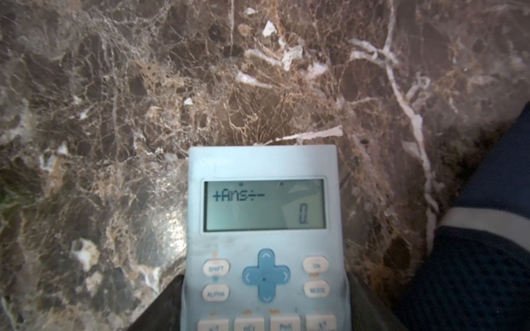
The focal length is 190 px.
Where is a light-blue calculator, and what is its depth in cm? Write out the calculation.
Position in the image: (265, 243)
Edge pixels: (187, 238), (342, 238)
Size in the image = 342 - 187 = 155 px
Real size: about 7.4 cm
Depth = focal length * real size / size in the image = 190 * 7.4 / 155 = 9.1 cm
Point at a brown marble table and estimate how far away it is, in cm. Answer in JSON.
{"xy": [114, 100], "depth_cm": 11.1}
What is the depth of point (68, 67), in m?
0.112
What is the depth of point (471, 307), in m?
0.066
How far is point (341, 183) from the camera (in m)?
0.110
